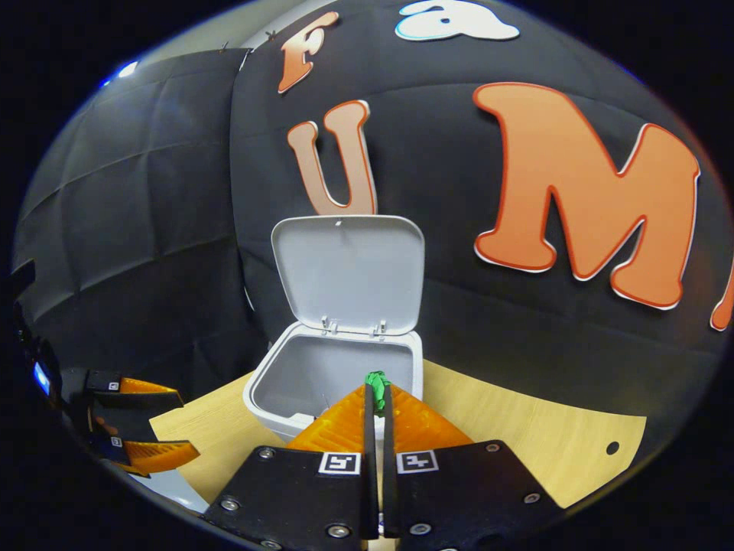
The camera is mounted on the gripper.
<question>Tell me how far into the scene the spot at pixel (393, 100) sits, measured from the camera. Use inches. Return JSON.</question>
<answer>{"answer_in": 14.9}</answer>
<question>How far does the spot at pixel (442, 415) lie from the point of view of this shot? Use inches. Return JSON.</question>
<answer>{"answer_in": 22.7}</answer>
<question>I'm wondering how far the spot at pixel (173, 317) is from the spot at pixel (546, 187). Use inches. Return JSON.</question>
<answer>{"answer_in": 44.8}</answer>
